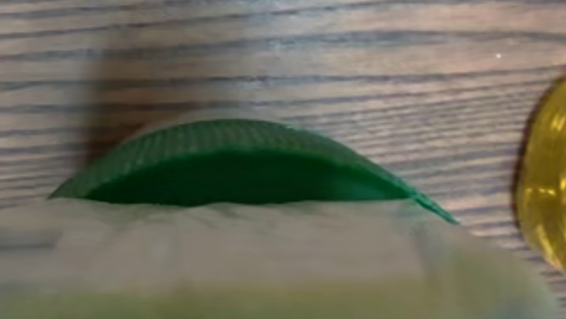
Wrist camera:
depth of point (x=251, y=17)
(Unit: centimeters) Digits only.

14.4

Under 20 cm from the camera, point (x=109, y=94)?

yes

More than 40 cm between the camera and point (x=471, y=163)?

no

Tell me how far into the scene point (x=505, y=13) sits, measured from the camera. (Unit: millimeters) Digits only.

156

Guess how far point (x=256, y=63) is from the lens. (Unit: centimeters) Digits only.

14.7

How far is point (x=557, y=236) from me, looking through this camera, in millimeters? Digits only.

152

